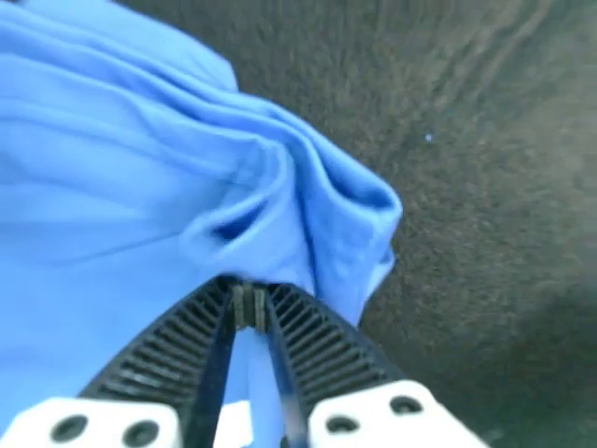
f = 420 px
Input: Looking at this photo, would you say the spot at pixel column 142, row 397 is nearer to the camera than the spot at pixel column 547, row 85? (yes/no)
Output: Yes
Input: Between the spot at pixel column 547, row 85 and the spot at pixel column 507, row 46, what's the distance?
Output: Approx. 0.7 inches
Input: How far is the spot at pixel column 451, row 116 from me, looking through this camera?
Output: Approx. 5.9 inches
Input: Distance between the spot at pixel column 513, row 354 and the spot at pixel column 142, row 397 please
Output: Approx. 5.2 inches
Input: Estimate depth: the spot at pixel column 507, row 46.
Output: Approx. 5.7 inches
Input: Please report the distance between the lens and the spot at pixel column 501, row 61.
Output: Approx. 5.7 inches
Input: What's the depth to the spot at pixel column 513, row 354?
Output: Approx. 6.1 inches
